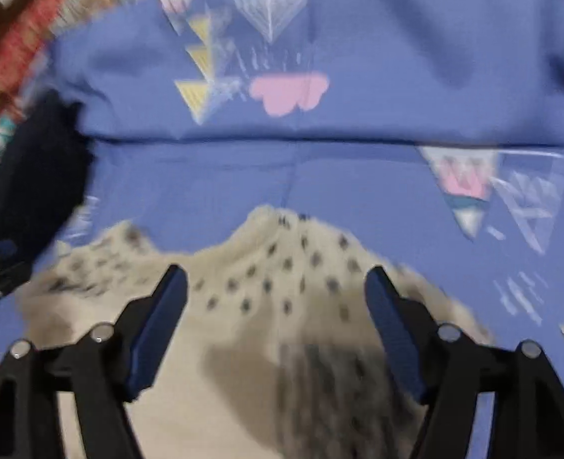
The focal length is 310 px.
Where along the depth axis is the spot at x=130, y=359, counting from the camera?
The distance between the lens and the spot at x=130, y=359 is 6.9 centimeters.
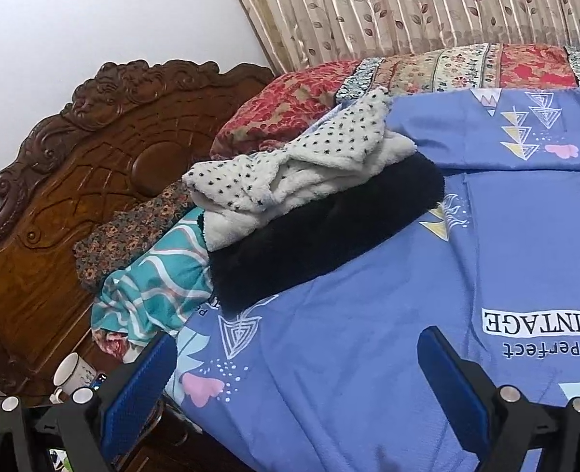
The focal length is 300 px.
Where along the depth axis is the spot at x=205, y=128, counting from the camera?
The distance between the lens and the spot at x=205, y=128 is 104.3 centimeters.
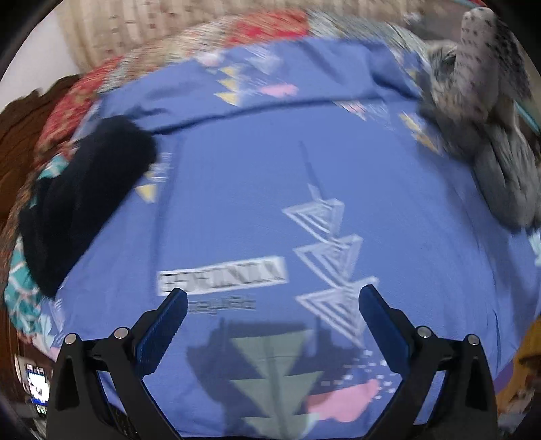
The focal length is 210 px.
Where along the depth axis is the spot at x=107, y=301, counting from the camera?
The distance between the lens and the spot at x=107, y=301 is 26.0 centimeters.
